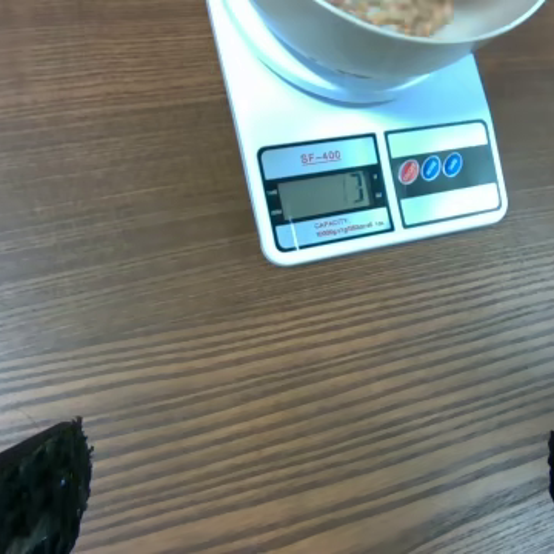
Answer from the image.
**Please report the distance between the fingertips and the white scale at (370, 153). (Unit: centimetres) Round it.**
Approx. 21 cm

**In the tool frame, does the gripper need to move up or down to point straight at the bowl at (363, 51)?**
Up

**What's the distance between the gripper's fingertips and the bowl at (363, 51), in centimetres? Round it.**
Approx. 17 cm

